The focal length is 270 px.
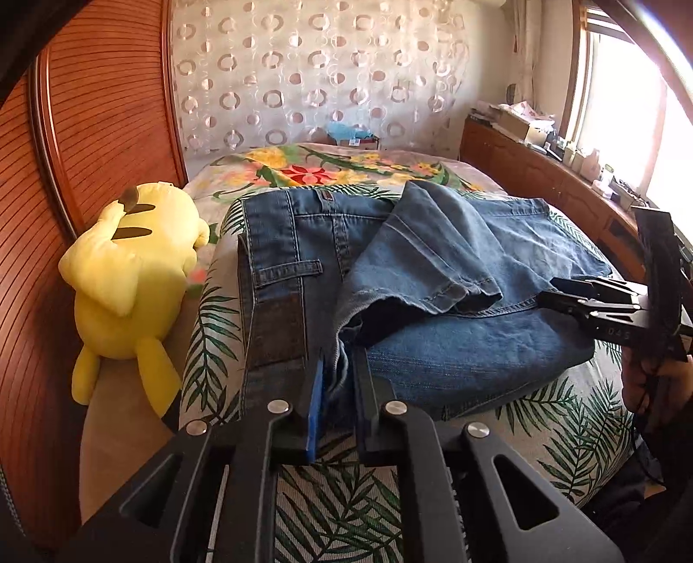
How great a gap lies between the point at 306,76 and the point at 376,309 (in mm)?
1945

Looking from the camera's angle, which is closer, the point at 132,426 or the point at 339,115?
the point at 132,426

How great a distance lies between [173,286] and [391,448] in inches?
17.77

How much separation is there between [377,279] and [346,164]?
1129mm

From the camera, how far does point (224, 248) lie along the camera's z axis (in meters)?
0.261

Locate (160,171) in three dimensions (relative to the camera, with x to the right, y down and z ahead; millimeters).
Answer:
(-658, -438, 749)

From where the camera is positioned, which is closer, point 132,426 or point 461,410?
point 461,410

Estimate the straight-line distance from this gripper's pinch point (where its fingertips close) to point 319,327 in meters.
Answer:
0.043

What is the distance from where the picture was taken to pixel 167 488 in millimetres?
44

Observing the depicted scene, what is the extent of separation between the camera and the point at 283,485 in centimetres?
12.0

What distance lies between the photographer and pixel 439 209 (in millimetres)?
229

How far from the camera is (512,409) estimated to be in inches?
6.06

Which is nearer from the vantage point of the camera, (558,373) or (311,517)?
(311,517)

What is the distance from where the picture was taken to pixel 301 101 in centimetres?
151.7

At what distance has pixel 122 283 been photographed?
0.945 feet

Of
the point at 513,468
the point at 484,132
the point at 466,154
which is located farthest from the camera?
the point at 466,154

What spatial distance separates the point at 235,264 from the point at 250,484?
0.222 metres

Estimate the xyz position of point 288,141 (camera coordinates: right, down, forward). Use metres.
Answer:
(-0.378, -1.087, 1.712)

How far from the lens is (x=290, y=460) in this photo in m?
0.064

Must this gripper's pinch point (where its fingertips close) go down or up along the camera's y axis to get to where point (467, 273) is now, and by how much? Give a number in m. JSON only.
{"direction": "up", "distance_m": 0.047}

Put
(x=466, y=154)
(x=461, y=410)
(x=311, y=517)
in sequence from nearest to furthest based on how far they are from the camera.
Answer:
(x=311, y=517) < (x=461, y=410) < (x=466, y=154)

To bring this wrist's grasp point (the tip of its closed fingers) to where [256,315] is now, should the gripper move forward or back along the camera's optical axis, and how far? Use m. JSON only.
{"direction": "forward", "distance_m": 0.053}

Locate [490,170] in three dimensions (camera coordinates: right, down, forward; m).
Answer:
(1.102, -0.884, 1.597)

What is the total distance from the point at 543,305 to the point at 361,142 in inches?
70.85

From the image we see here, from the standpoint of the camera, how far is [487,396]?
5.41 inches

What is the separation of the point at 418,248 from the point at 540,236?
281 millimetres

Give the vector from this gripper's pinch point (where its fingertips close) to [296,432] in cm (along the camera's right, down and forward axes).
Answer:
(-1.3, 0.7, -6.0)
